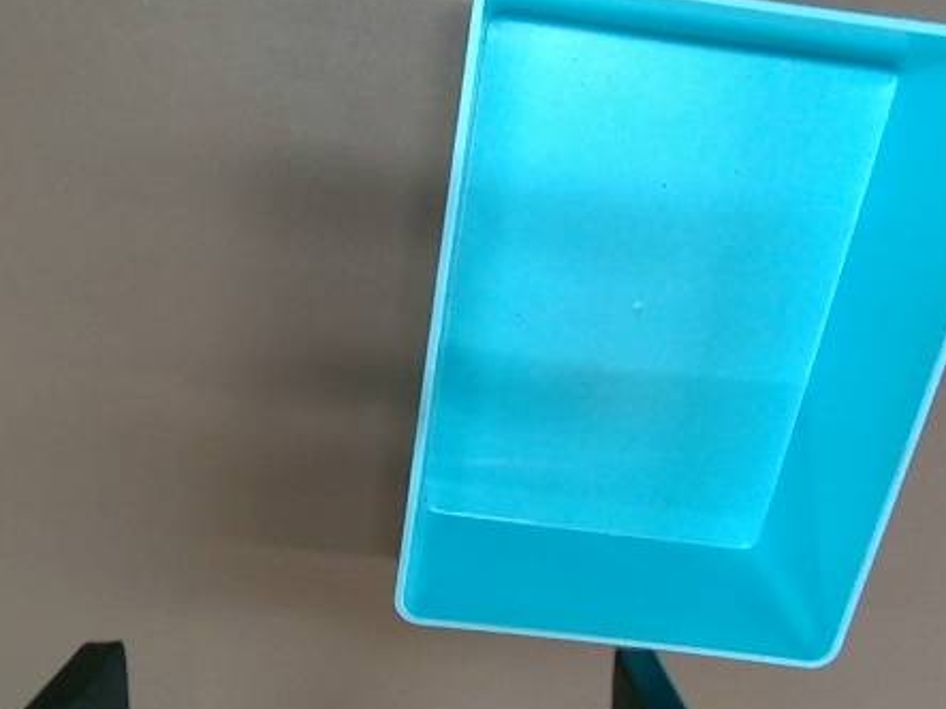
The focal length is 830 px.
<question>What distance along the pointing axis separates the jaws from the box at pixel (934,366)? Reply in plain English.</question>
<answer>The approach depth from the fingertips to the box at pixel (934,366) is about 22.2cm.</answer>
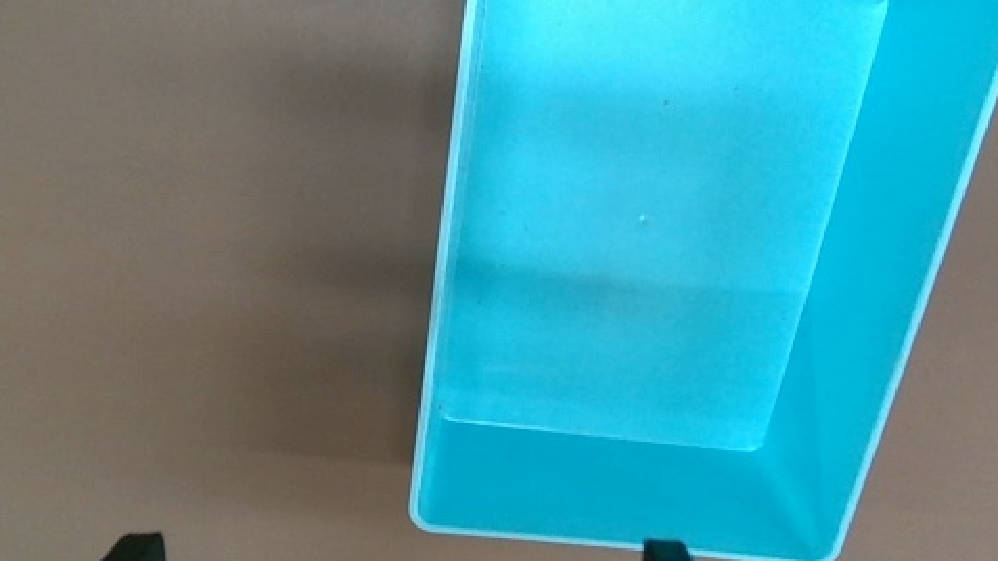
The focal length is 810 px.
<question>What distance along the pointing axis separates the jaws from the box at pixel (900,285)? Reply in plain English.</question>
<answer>The approach depth from the fingertips to the box at pixel (900,285) is about 24.4cm.</answer>
